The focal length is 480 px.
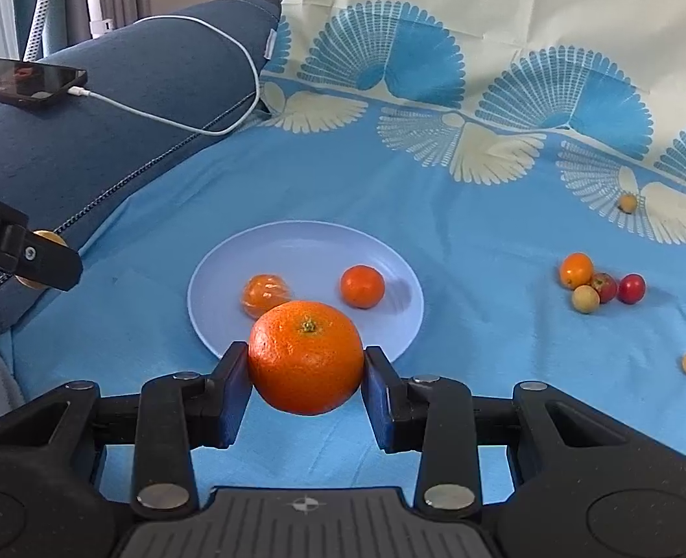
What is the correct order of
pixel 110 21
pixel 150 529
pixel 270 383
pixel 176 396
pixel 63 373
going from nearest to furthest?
pixel 150 529 → pixel 176 396 → pixel 270 383 → pixel 63 373 → pixel 110 21

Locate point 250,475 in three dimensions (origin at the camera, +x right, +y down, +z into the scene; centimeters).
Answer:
(-5.8, 12.8, 29.4)

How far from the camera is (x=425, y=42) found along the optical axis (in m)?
0.656

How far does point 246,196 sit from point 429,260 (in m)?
0.216

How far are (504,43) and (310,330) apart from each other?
0.649m

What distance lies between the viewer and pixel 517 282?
1.507 feet

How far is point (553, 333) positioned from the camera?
0.409 metres

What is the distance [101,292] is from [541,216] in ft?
1.593

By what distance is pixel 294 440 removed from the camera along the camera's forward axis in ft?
1.042

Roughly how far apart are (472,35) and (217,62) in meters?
0.367

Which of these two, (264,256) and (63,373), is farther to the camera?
(264,256)

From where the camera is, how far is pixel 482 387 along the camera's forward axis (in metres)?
0.364

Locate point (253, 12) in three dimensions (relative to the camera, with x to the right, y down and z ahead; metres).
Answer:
(-0.138, -0.421, 0.680)

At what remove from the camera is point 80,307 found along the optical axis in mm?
387

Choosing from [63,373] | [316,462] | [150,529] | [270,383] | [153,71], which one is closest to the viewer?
[150,529]

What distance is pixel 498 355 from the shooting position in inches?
15.31

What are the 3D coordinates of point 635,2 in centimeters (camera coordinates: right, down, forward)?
(43.0, -37.9, 51.9)

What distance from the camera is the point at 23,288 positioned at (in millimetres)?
363

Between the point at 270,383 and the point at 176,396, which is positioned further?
the point at 270,383

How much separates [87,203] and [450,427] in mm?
465

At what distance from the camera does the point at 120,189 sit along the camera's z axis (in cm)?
48.5

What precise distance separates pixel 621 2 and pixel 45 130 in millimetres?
741
